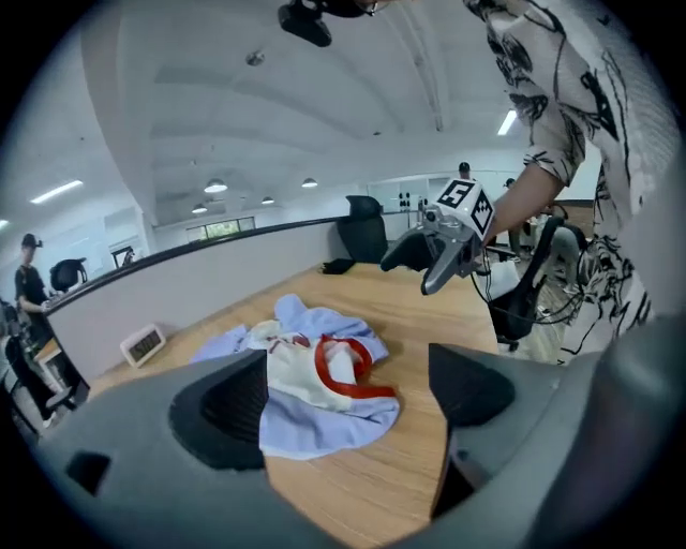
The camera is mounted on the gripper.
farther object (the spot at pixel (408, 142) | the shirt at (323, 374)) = the spot at pixel (408, 142)
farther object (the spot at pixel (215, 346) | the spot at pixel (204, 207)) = the spot at pixel (204, 207)
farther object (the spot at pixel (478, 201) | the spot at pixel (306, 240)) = the spot at pixel (306, 240)
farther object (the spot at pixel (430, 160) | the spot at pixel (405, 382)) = the spot at pixel (430, 160)
